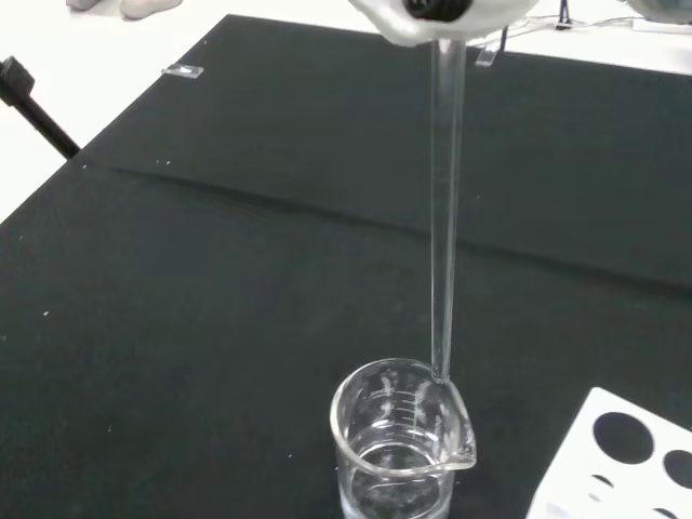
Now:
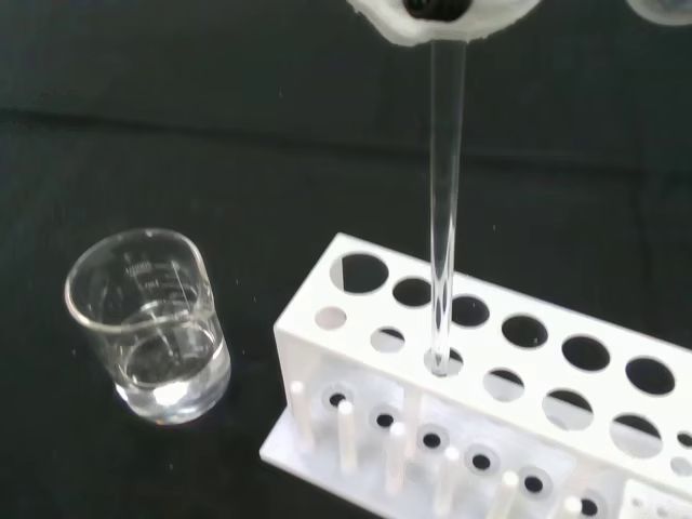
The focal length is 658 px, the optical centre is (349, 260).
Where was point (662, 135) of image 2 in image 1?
out of view
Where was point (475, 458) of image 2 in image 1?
out of view
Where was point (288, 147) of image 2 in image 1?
[489, 258]
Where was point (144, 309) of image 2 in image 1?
[374, 426]
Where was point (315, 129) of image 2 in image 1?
[516, 241]
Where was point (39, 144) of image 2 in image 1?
[251, 227]
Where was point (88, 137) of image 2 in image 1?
[295, 226]
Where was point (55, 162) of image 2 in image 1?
[266, 248]
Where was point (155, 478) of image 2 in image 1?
out of view
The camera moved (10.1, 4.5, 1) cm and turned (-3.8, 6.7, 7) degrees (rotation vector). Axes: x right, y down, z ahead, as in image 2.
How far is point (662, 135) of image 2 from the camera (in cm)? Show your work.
Same point in image 1: out of view, so can't triangulate
Estimated depth ≈ 55.1 cm
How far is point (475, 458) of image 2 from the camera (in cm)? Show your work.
Same point in image 1: out of view, so can't triangulate
Estimated depth ≈ 36.9 cm
